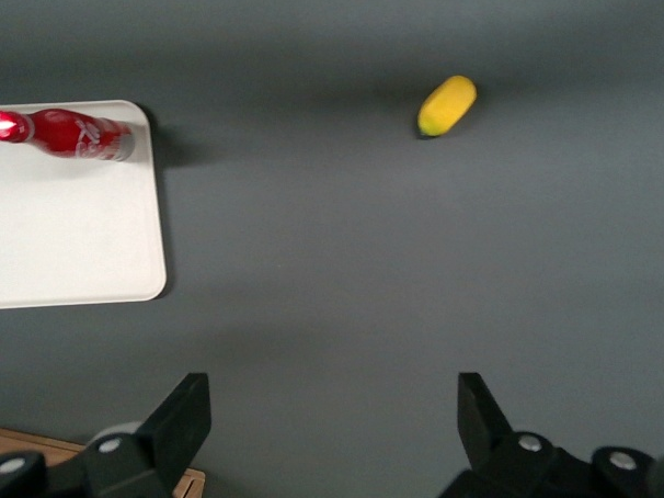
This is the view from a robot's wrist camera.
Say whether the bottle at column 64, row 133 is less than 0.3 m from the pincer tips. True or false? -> False
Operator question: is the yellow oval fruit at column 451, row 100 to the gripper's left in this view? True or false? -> False
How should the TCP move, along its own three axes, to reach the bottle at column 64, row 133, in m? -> Left: 0.291 m, up: 0.122 m and forward: 0.290 m
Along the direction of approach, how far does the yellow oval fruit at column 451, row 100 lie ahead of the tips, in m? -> Roughly 0.386 m
